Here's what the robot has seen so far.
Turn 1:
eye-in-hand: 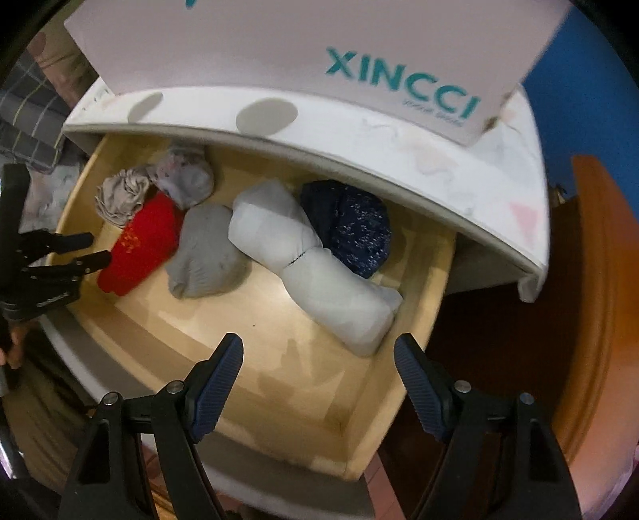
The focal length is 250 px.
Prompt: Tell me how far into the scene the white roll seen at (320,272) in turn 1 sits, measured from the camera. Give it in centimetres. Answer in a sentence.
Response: The range from the camera to the white roll seen at (320,272) in turn 1 is 19.5cm.

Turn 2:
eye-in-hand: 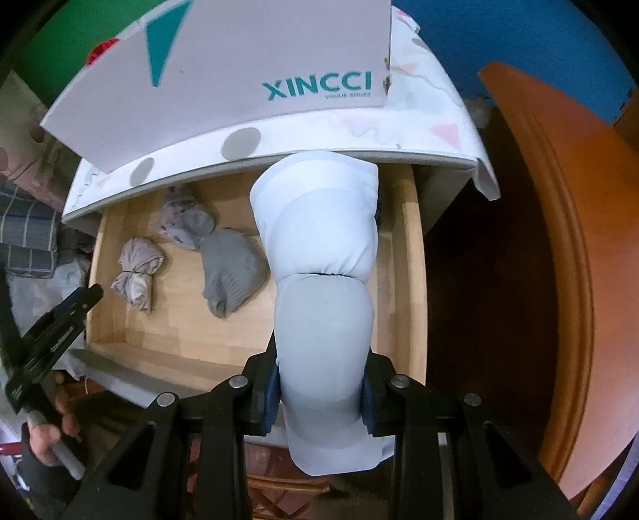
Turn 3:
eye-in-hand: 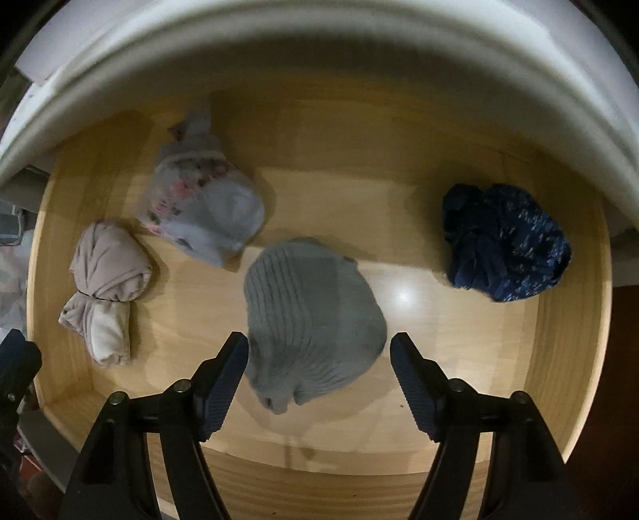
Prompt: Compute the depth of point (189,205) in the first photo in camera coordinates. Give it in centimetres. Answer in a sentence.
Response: From the lens, point (189,205) in the first photo is about 24.4cm away.

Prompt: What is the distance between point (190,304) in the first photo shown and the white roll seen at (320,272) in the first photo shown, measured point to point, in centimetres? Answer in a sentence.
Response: As the crow flies, point (190,304) in the first photo shown to the white roll seen at (320,272) in the first photo shown is 15.5cm.

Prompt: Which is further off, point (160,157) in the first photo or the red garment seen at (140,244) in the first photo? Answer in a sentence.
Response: Between point (160,157) in the first photo and the red garment seen at (140,244) in the first photo, the more distant from the lens is point (160,157) in the first photo.

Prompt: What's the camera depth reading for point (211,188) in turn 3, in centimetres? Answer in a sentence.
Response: The range from the camera to point (211,188) in turn 3 is 12.4cm.

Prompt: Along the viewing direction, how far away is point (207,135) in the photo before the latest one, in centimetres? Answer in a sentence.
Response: From where the picture was taken, point (207,135) in the photo before the latest one is about 16.2cm away.

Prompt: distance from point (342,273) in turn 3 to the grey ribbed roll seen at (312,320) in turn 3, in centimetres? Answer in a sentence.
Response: The real-world distance between point (342,273) in turn 3 and the grey ribbed roll seen at (312,320) in turn 3 is approximately 2.8cm.

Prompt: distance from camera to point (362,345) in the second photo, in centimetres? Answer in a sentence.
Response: In camera coordinates, point (362,345) in the second photo has a depth of 8.8cm.

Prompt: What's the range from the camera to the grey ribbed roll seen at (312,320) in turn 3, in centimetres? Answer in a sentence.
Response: The distance from the camera to the grey ribbed roll seen at (312,320) in turn 3 comes out to 11.4cm.

